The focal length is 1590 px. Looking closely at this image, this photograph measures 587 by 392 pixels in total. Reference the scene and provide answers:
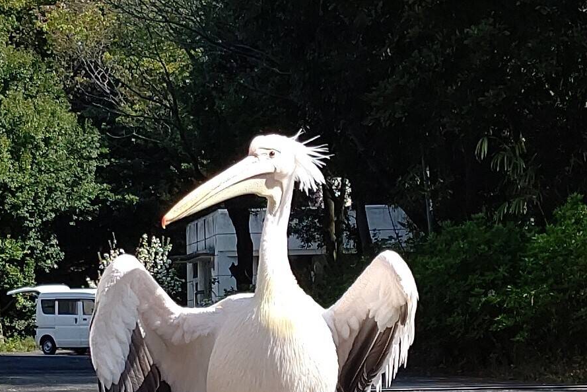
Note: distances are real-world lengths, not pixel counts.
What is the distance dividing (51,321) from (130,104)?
1305 cm

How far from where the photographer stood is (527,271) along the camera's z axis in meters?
21.9

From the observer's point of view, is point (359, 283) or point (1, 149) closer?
point (359, 283)

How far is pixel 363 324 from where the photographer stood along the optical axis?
786 cm

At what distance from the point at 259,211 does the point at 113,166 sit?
12.9m

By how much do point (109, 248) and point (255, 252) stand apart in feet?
41.4

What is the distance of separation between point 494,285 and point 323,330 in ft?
52.2

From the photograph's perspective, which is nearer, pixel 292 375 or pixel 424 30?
pixel 292 375

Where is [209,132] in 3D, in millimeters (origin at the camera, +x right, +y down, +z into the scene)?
(-1772, -1342, 33544)

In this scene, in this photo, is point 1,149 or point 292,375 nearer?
point 292,375

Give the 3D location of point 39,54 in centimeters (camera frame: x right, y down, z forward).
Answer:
(-893, -499, 5545)

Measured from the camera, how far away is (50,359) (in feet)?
128

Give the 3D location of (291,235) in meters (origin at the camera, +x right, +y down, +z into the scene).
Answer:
(-0.07, 1.17, 47.85)

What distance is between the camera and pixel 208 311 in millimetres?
7533

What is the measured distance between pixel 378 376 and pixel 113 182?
49.5m

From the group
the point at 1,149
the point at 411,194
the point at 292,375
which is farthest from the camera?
the point at 1,149

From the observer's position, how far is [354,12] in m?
25.6

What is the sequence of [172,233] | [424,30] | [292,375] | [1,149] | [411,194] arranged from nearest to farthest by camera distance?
[292,375], [424,30], [411,194], [1,149], [172,233]

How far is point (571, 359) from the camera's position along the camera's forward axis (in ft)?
69.6

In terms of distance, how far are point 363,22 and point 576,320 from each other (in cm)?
662

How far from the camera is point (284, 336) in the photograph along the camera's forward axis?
7064mm

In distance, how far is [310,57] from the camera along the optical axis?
2857cm

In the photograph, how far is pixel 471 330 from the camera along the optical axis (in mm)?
23349
